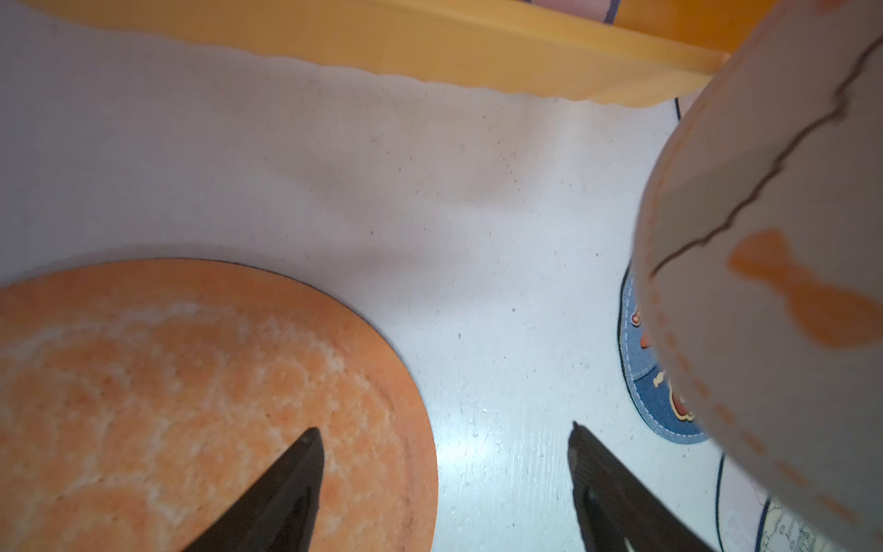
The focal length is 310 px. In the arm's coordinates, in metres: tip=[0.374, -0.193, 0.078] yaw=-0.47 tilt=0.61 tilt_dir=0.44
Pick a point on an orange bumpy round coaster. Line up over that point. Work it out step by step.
Orange bumpy round coaster: at (167, 382)
Spot straight below the gripper: (393, 384)
Offset right in the image: about -0.087 m
Offset up in the image: about 0.012 m
Image right, in the arm's axes = (cos(yaw), sin(yaw)) = (cos(-0.47), sin(-0.47)) = (0.892, -0.453)
Image up, in the arm's axes = (-sin(yaw), cos(yaw)) = (0.453, 0.892)
Move = offset right * image right + offset up * image up = -0.087 * (0.892, -0.453) + 0.012 * (0.453, 0.892) = (-0.072, 0.050) m
New position = tip + move = (0.374, -0.193) + (-0.072, 0.050) = (0.302, -0.143) m
Length of the move = sqrt((-0.072)^2 + 0.050^2) = 0.088 m
Lined up to begin with (within 0.02 m)? 0.088 >= 0.02, so no
